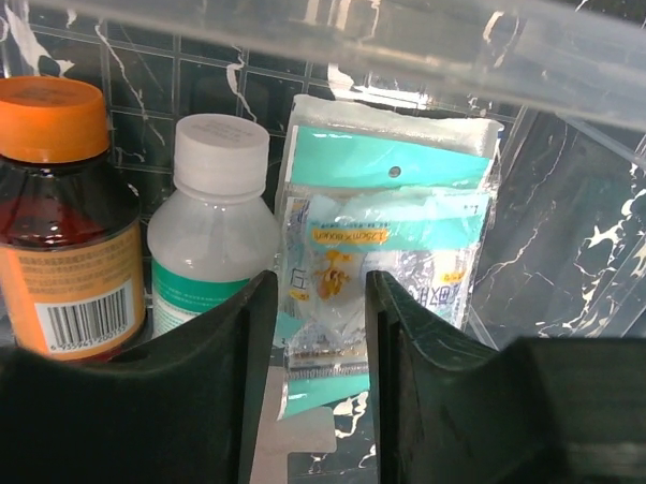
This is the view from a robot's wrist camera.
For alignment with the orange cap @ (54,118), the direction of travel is left.
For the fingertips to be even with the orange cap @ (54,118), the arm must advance 1.2 cm.
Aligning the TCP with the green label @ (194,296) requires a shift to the left.
